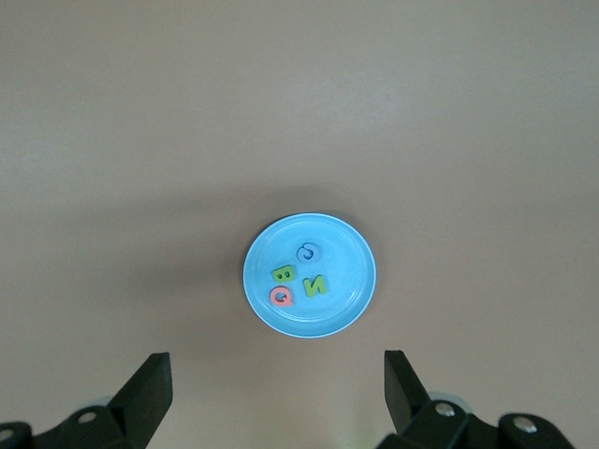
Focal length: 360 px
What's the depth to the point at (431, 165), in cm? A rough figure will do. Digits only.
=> 53
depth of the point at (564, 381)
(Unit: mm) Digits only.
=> 617
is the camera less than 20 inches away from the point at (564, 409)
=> No.
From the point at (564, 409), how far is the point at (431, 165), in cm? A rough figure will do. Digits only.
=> 50
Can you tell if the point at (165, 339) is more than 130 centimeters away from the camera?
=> No.
